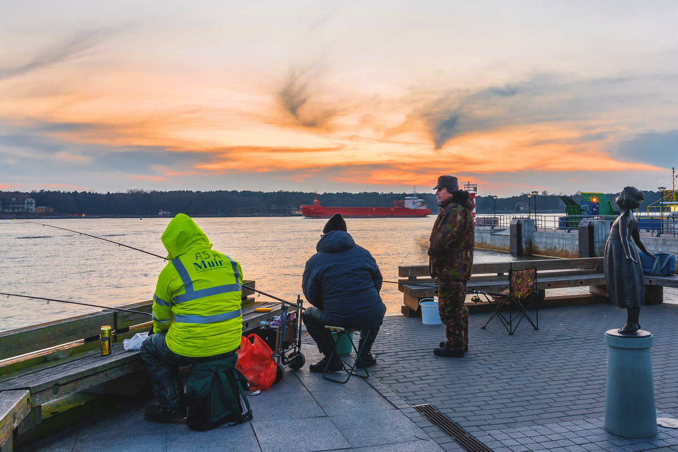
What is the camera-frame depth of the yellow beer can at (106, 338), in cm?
398.8
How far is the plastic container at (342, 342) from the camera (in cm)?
574.8
